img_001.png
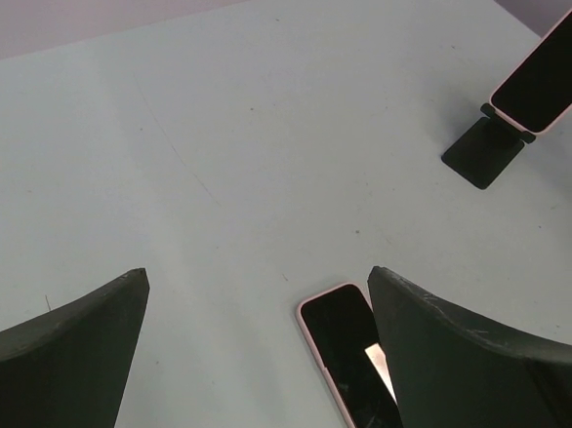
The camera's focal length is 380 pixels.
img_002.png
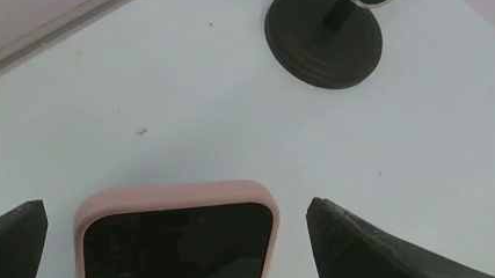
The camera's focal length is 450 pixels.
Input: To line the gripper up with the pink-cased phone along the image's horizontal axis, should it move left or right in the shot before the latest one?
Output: right
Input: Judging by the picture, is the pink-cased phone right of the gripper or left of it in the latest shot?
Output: left
